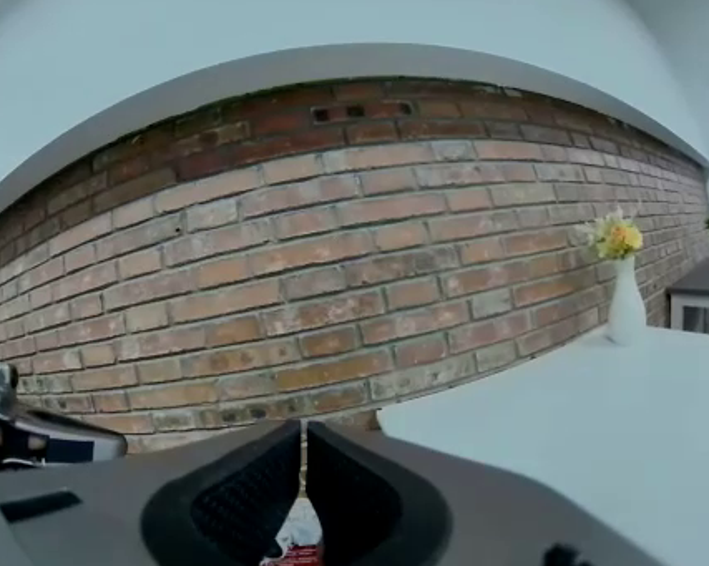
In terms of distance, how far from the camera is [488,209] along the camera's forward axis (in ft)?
1.821

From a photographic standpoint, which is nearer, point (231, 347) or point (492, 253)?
point (231, 347)

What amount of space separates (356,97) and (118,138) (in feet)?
1.897

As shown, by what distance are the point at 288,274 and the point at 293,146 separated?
268mm

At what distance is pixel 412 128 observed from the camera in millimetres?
529

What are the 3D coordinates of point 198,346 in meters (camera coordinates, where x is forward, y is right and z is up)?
(0.425, -0.306, -0.125)

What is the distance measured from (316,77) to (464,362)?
2.202ft

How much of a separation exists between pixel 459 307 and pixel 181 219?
0.608 metres

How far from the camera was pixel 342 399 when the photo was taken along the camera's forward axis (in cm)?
47.6

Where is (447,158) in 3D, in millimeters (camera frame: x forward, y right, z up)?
(541, 215, 278)

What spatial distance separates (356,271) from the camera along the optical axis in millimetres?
489

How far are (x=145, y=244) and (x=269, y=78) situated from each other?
426 mm

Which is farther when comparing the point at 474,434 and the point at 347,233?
the point at 347,233

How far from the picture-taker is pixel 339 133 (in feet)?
1.632

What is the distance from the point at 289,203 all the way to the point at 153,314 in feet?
1.202

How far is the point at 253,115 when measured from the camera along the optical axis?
46.5cm

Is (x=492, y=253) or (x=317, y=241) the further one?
(x=492, y=253)

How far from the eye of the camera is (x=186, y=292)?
42.7 centimetres

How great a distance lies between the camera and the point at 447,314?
523 mm

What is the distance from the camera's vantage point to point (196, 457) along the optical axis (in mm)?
58

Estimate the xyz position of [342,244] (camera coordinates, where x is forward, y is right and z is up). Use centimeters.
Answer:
(48.7, -2.1, 7.4)
